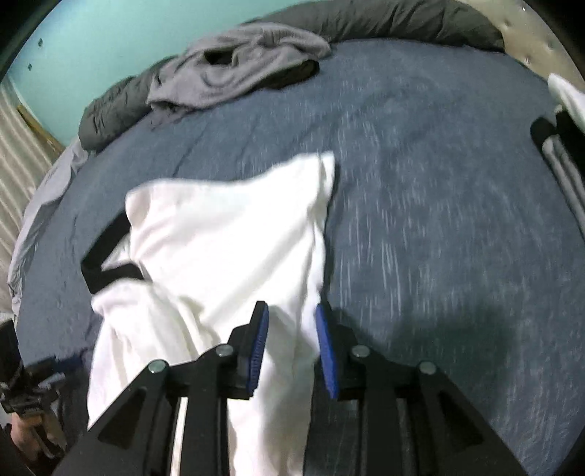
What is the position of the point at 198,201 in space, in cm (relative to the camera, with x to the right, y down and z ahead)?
(-8.3, -4.6, 18.1)

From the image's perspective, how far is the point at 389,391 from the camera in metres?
0.057

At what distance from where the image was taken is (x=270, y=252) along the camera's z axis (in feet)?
0.488

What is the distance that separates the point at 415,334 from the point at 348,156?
164 mm

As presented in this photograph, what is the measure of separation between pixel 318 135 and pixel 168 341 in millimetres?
240

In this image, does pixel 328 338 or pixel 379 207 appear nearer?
pixel 328 338

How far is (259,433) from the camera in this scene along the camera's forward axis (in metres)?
0.095

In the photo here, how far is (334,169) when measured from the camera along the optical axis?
19.2 cm

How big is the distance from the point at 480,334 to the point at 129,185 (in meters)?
0.517

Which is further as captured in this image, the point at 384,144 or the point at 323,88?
the point at 323,88

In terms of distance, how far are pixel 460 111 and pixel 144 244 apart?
396mm

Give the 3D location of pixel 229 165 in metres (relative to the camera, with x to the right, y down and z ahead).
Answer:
(-0.076, -0.104, 0.244)

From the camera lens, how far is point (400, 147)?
18.4 centimetres

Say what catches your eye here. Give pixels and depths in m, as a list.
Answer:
- white shirt (227, 234): 0.170 m

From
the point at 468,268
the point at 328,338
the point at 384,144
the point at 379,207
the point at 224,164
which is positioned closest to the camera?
the point at 328,338

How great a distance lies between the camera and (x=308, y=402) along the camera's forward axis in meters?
0.111

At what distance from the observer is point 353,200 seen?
6.74 inches

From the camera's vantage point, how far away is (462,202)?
0.141 metres
